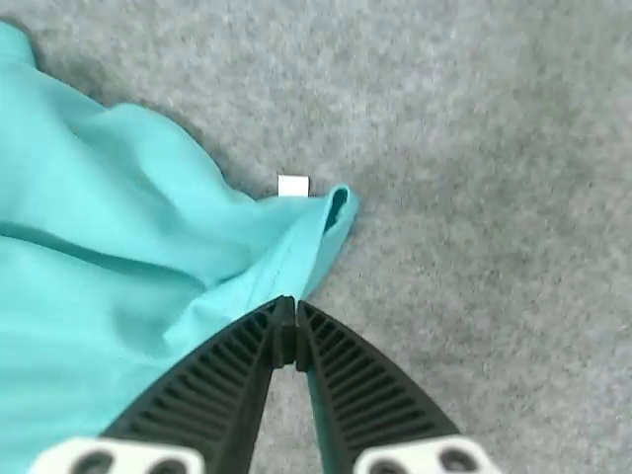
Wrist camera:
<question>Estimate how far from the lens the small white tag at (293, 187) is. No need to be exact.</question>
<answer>About 20 centimetres from the camera.</answer>
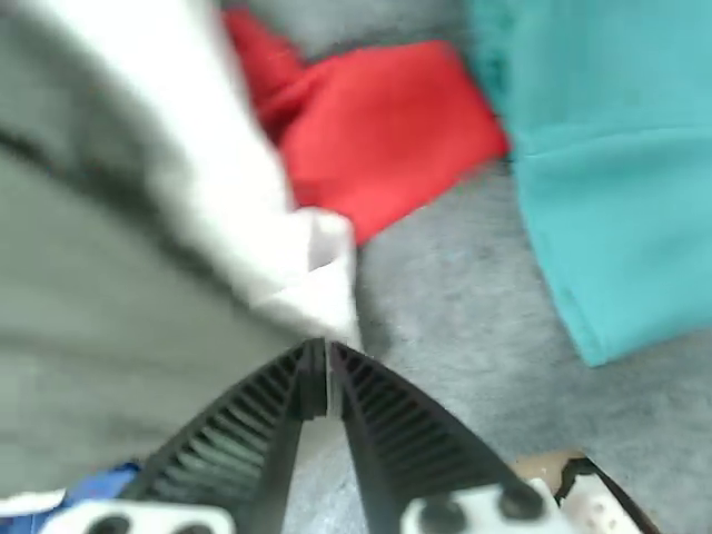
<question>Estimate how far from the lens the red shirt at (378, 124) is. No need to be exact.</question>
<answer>About 18 centimetres from the camera.</answer>
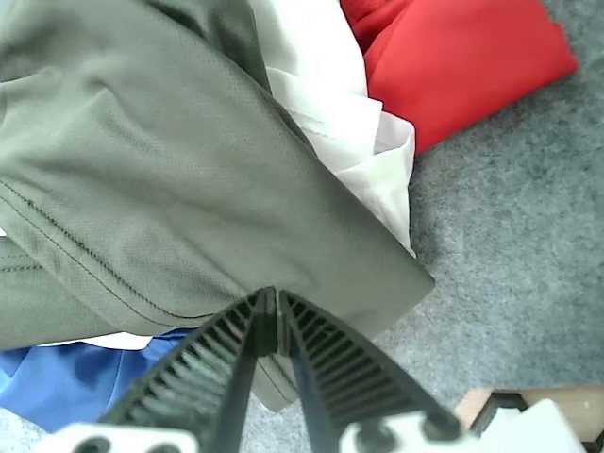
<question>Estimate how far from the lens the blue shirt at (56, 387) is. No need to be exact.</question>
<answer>About 22 centimetres from the camera.</answer>
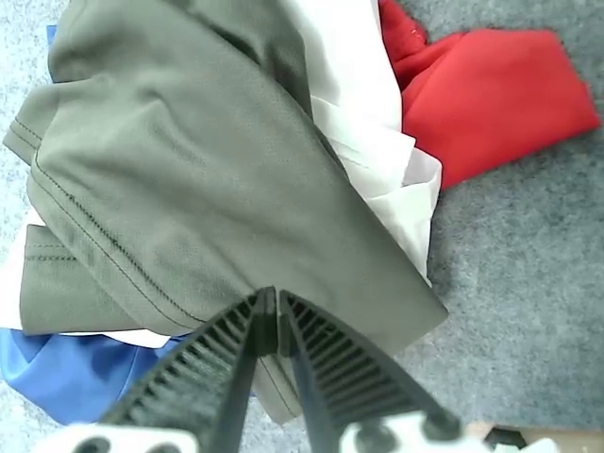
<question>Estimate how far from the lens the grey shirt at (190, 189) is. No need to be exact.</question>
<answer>About 19 centimetres from the camera.</answer>
